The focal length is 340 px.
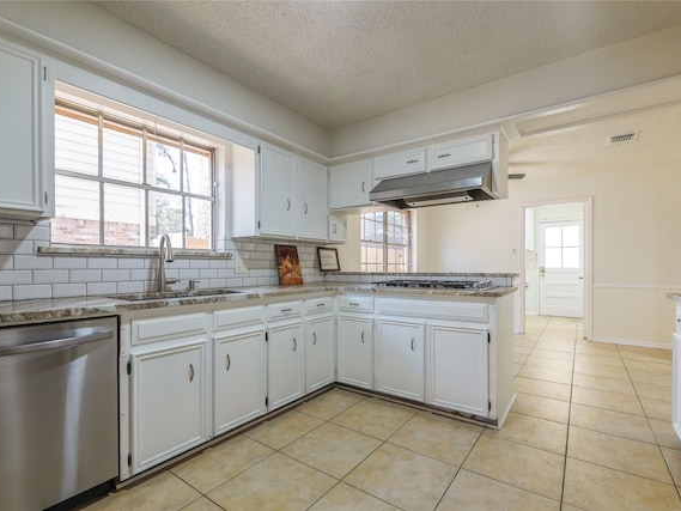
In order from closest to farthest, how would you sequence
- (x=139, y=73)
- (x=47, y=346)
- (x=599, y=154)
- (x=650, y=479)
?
(x=47, y=346) < (x=650, y=479) < (x=139, y=73) < (x=599, y=154)

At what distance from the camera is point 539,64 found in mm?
2448

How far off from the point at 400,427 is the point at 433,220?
475 cm

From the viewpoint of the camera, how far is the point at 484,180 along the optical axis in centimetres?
251

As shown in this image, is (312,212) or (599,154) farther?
(599,154)

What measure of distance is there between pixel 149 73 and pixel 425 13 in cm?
177

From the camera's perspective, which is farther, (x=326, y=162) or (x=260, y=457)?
(x=326, y=162)

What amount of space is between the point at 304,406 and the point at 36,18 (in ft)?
9.32

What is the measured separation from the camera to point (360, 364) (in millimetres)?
2832

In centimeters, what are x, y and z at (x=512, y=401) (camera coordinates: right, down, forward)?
(137, 116, 264)

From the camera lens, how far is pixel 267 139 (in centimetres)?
288

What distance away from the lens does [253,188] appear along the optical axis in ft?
9.08

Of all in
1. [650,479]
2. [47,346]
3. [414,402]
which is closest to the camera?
[47,346]

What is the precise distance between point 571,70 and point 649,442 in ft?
8.25

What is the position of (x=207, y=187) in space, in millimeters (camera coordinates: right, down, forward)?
(-1117, -576, 2851)

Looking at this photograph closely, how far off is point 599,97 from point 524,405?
2.29 metres

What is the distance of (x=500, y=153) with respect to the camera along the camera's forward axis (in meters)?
2.67

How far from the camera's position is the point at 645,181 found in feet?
14.9

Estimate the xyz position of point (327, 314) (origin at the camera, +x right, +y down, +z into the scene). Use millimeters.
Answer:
(-111, 506, 2907)

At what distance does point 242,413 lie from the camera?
2195mm

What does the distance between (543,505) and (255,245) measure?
2.61 metres

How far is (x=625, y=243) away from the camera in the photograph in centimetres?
468

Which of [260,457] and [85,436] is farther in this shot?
[260,457]
